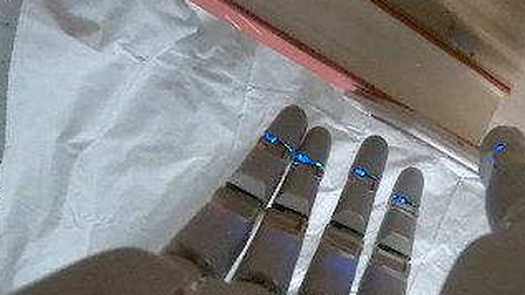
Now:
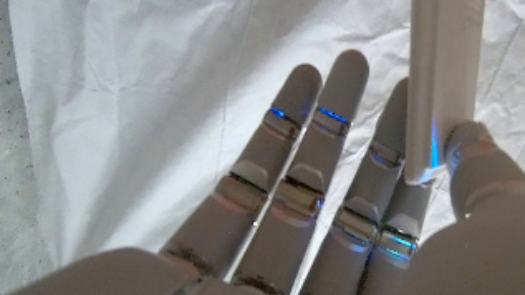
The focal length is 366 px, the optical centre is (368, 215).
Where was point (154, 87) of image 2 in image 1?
[128, 224]
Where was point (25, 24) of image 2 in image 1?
[14, 172]
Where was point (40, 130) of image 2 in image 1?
[4, 263]
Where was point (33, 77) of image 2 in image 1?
[10, 215]
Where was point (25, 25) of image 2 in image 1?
[13, 173]
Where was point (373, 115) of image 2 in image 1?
hidden
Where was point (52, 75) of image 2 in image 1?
[29, 214]
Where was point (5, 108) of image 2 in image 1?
out of view
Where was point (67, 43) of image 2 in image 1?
[50, 188]
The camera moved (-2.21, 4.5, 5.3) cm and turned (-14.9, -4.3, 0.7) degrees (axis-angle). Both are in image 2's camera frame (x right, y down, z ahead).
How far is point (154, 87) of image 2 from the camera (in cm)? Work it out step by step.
Same point in image 1: (128, 224)
Lens distortion: small, but non-square pixels can throw off triangulation
Depth ≈ 61.9 cm
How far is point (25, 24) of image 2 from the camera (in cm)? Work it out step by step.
Same point in image 1: (14, 172)
Lens distortion: small, but non-square pixels can throw off triangulation
Depth ≈ 51.7 cm
